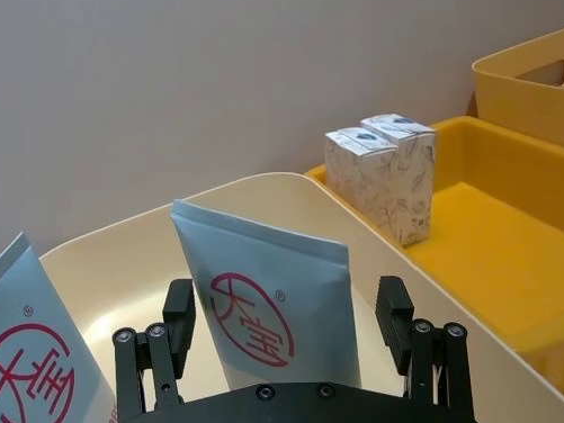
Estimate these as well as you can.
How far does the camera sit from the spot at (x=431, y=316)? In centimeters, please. 24.5 cm
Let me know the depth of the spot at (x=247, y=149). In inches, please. 15.2 in
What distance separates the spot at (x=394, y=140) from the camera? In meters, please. 0.339 m
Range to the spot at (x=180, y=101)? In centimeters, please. 34.9 cm
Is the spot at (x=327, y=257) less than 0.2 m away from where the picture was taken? yes
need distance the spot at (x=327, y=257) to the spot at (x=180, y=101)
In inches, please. 10.3 in
